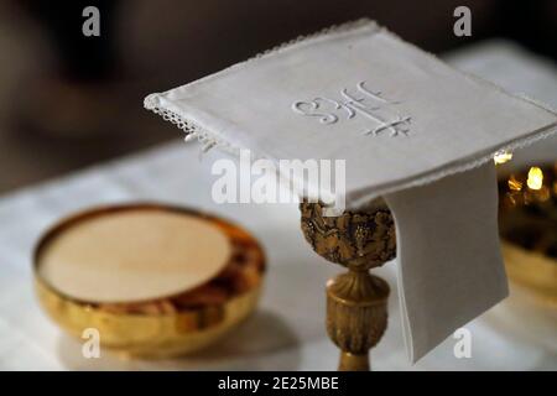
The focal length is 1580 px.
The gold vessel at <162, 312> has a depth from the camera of 927mm.
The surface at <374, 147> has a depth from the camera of 789mm.
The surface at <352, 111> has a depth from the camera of 823mm.
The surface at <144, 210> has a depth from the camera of 1044mm.
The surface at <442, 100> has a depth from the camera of 835mm.
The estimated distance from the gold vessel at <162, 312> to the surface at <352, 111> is 186mm.
